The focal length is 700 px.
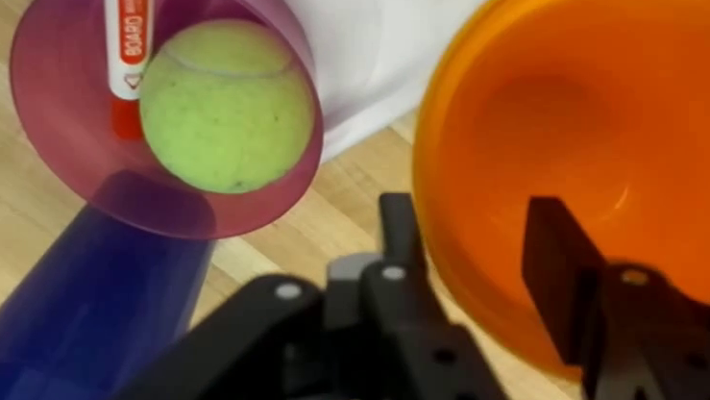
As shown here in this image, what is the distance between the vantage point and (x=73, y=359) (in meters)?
0.251

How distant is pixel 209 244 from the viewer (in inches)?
13.78

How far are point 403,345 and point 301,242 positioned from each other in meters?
0.262

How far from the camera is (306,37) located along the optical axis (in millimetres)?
274

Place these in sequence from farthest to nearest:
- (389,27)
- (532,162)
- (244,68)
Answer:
(389,27), (244,68), (532,162)

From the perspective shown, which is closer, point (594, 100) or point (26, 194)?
point (594, 100)

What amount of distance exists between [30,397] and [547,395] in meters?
0.277

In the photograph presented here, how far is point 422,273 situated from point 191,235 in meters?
0.185

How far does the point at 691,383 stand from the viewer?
9.3 cm

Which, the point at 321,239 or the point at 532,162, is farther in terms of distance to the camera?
the point at 321,239

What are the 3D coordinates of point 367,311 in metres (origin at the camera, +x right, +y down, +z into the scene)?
(0.002, 0.018, 0.118)

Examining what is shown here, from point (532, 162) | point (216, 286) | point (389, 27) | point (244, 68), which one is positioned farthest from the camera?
point (216, 286)

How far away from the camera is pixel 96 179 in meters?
0.295

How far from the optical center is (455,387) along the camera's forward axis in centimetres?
9.1

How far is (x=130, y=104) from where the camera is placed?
0.280m

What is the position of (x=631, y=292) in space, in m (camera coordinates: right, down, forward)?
(0.048, 0.016, 0.123)

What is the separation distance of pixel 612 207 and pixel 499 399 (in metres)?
0.136

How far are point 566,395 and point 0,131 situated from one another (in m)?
0.330

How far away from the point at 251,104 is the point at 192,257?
0.119 metres

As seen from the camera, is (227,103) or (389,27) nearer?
(227,103)

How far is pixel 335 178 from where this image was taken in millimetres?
329

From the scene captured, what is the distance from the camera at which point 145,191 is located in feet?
0.990

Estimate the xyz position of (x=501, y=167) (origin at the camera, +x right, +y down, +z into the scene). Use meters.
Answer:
(0.044, -0.010, 0.210)
